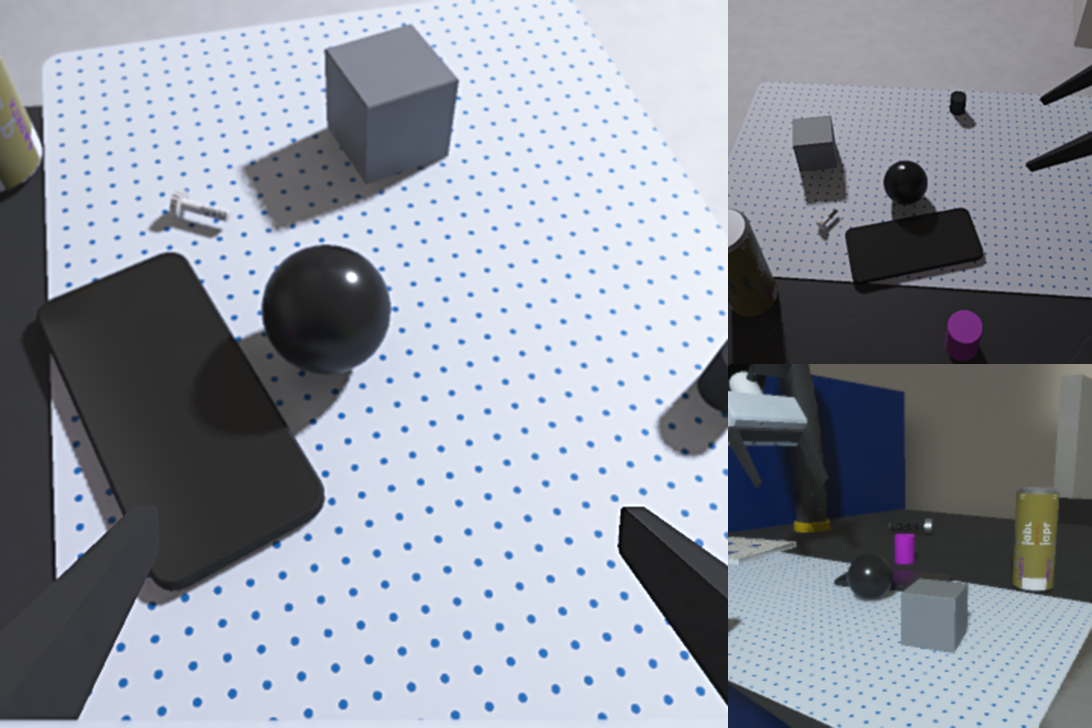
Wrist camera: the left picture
The z-distance from the camera to pixel (x=0, y=515) is 310 millimeters.
The 3D distance between the bolt at (x=185, y=204) and the block at (x=391, y=102) comes to 116 millimeters.
In camera coordinates, the block at (x=391, y=102) has a depth of 370 millimeters.
Relative to the camera, the ball at (x=327, y=309) sits at a depth of 302 millimeters.
The phone at (x=180, y=415) sits 324 millimeters from the camera.
